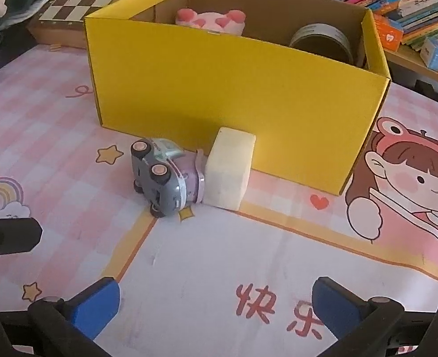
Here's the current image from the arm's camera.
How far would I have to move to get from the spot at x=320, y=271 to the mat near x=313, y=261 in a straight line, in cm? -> The distance of the spot at x=320, y=271 from the mat near x=313, y=261 is about 0.9cm.
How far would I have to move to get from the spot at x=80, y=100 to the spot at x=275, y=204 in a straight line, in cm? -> The distance of the spot at x=80, y=100 from the spot at x=275, y=204 is about 24.9cm.
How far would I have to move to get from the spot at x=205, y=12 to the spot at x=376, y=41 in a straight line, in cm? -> The distance of the spot at x=205, y=12 from the spot at x=376, y=41 is about 23.8cm.
